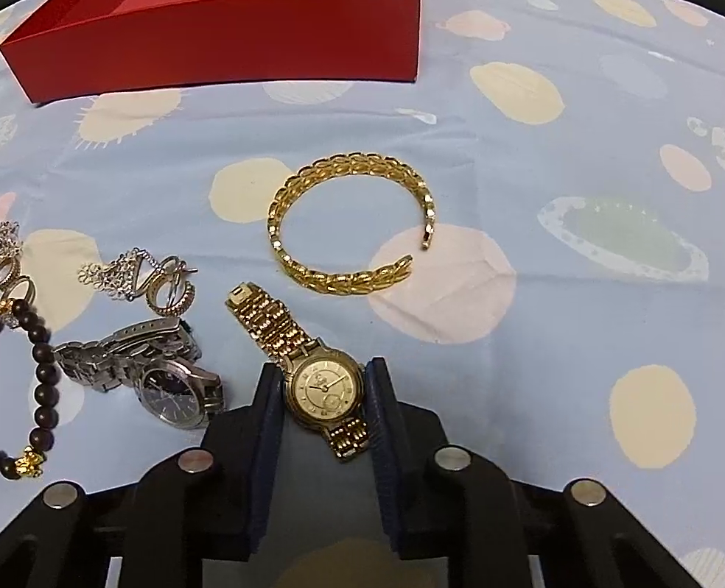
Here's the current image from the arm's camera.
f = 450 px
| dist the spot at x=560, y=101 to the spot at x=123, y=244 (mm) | 204 |
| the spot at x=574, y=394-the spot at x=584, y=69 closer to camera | spot at x=574, y=394 |
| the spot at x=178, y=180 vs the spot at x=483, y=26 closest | spot at x=178, y=180 |
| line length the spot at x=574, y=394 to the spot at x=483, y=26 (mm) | 207 |
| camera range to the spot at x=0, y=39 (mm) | 291 |
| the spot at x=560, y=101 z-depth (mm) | 188 |
